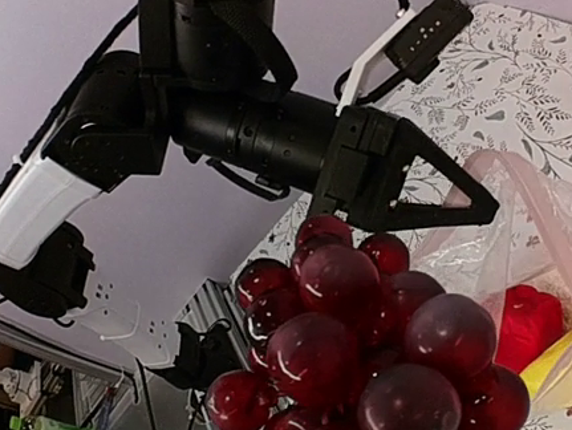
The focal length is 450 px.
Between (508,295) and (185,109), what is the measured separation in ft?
0.97

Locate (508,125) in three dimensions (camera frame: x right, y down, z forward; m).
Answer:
(0.305, -0.125, 0.562)

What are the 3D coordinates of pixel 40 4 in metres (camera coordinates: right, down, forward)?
(-0.360, -0.300, 0.541)

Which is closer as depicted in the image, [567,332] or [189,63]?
[189,63]

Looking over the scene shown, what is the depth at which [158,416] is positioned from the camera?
0.79 meters

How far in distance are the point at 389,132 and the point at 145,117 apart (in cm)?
14.0

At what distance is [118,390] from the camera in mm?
931

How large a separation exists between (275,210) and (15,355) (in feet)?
3.58

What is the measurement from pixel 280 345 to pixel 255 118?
0.596 feet

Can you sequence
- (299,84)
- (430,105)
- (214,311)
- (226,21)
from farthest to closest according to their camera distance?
(214,311), (299,84), (430,105), (226,21)

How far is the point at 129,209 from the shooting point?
0.76 meters

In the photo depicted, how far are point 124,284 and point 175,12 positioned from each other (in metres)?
0.71

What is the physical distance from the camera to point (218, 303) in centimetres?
82.9

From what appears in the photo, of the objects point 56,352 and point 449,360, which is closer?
point 449,360

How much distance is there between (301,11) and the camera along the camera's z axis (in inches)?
27.22

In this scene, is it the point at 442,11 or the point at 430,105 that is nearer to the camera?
the point at 442,11

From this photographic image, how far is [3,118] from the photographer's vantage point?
23.50 inches

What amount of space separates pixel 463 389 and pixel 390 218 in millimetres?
169

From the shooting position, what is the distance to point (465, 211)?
251 mm

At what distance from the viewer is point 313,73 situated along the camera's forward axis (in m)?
0.75

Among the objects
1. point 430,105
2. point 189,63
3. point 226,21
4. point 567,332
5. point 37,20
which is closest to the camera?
point 226,21

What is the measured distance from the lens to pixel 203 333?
0.79 m

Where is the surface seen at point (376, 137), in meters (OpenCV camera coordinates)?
(0.044, -0.038, 0.218)
